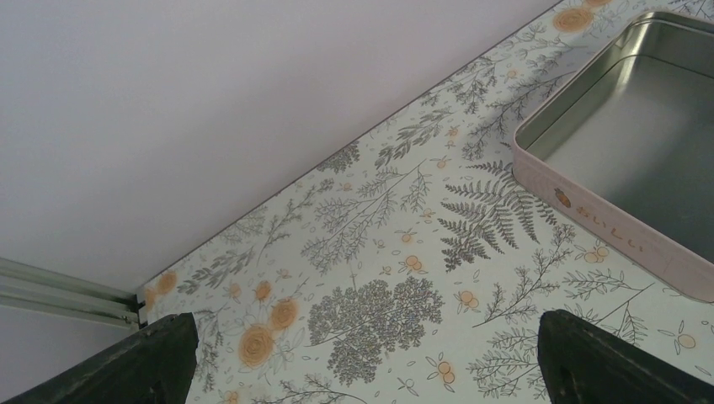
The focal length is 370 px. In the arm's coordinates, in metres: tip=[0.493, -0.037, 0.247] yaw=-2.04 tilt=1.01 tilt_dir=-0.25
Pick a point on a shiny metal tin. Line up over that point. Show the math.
Shiny metal tin: at (613, 143)
Spot straight below the gripper: (466, 387)
Offset right in the image ~ 0.163 m
Offset up in the image ~ 0.197 m
Image right, in the arm's axes = (cos(yaw), sin(yaw)) = (cos(-2.04), sin(-2.04)) = (-0.452, -0.892)
Image up, in the arm's axes = (-sin(yaw), cos(yaw)) = (0.892, -0.452)
Move = offset right * image right + offset up * image up = 0.163 * (-0.452, -0.892) + 0.197 * (0.892, -0.452) = (0.102, -0.234) m
Goal = tip + move = (0.493, -0.037) + (0.102, -0.234) = (0.595, -0.271) m
Distance to move = sqrt(0.102**2 + (-0.234)**2) = 0.255 m
Lined up before moving (within 0.02 m)? 0.255 >= 0.02, so no
